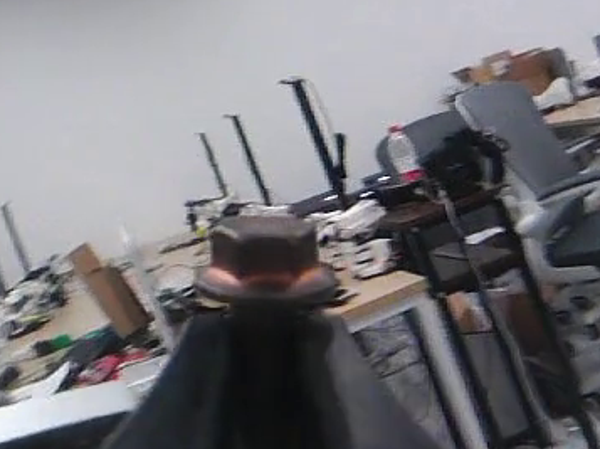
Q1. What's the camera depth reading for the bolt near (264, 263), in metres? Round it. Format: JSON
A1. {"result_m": 0.1}

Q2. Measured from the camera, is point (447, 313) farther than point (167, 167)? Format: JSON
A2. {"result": false}

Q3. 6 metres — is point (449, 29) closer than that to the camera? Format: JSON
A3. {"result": true}

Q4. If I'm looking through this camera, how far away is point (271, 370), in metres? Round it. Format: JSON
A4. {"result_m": 0.1}

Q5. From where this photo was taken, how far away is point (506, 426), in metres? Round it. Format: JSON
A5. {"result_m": 2.6}

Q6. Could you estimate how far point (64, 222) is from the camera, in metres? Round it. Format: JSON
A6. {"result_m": 4.2}

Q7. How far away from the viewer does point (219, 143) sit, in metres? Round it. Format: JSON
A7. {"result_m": 4.3}

